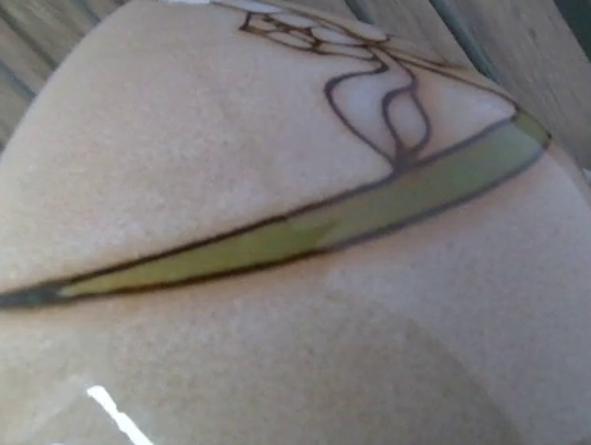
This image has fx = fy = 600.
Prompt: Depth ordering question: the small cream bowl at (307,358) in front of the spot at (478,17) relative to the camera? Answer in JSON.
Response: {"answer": true}

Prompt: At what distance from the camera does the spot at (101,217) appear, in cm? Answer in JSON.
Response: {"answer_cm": 6.4}

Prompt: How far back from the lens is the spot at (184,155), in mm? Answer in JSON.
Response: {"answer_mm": 68}

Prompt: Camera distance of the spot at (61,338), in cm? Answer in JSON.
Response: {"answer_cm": 6.0}

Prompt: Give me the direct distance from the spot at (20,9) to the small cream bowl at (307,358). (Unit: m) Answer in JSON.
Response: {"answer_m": 0.184}

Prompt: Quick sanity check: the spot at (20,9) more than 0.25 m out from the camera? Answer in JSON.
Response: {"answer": false}

